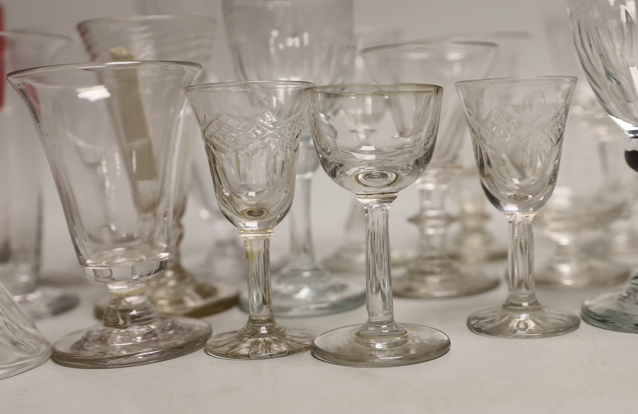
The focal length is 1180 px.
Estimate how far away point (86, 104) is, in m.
0.46
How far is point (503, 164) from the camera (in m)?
0.46
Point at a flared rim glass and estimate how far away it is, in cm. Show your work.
Position in the image: (108, 66)
Edges: (6, 76), (200, 64)
Span in pixels = √((200 − 6)² + (76 − 64)²) = 194 px
True span ≈ 7.3 cm
Distance = focal length × true span / span in pixels = 1180 × 7.3 / 194 = 44.4 cm
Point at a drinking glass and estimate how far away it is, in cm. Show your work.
Position in the image: (117, 196)
Edges: (101, 64), (135, 362)
Span in pixels = √((135 − 101)² + (362 − 64)²) = 300 px
True span ≈ 11.8 cm
Distance = focal length × true span / span in pixels = 1180 × 11.8 / 300 = 46.4 cm
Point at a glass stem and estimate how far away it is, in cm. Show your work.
Position in the image: (378, 268)
Edges: (376, 194), (381, 335)
Span in pixels = √((381 − 376)² + (335 − 194)²) = 141 px
True span ≈ 5.3 cm
Distance = focal length × true span / span in pixels = 1180 × 5.3 / 141 = 44.4 cm
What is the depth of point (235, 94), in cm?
43.8
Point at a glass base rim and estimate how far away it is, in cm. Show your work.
Position in the image: (130, 356)
Edges: (52, 358), (209, 335)
Span in pixels = √((209 − 52)² + (358 − 335)²) = 159 px
True span ≈ 6.2 cm
Distance = focal length × true span / span in pixels = 1180 × 6.2 / 159 = 46.0 cm
